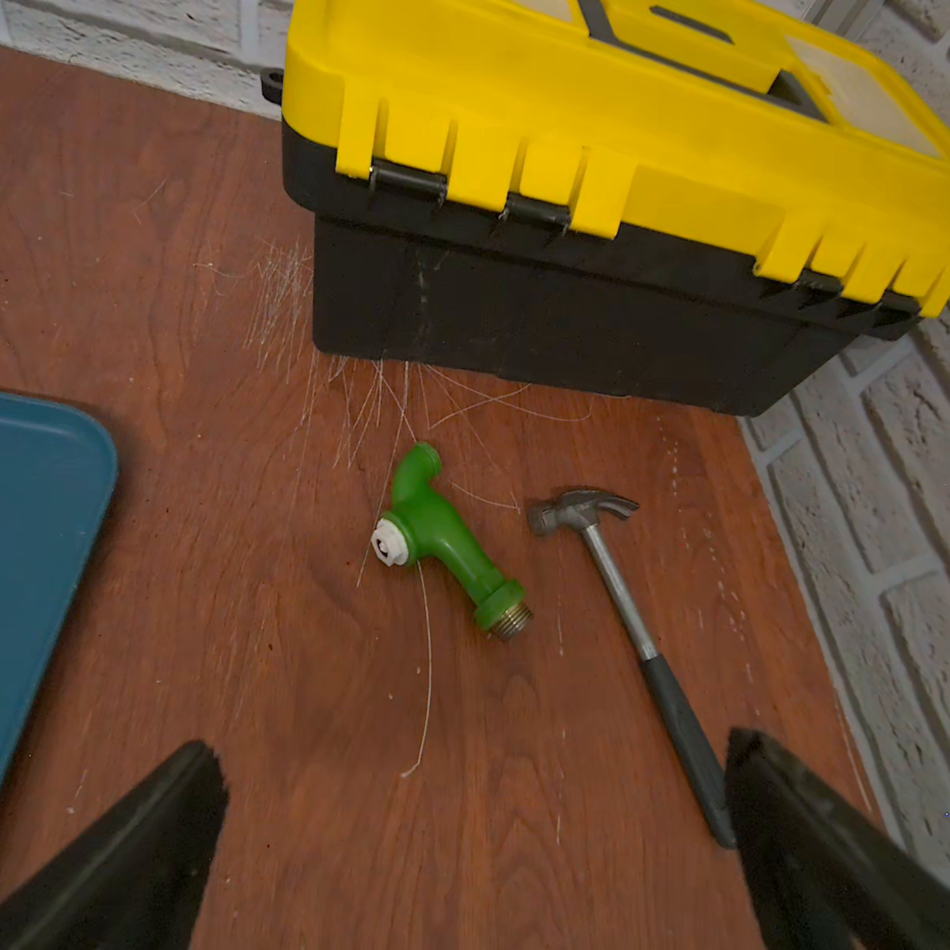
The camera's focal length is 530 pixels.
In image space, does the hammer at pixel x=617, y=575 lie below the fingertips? No.
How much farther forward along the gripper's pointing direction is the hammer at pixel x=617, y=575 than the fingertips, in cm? Roughly 17.1cm ahead of the tips.
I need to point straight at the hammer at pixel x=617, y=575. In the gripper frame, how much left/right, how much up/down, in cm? Move 7.1cm to the right and 8.9cm down.
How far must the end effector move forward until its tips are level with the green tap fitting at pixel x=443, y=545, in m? 0.145m more.
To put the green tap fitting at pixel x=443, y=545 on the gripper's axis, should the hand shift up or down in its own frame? Shift down.
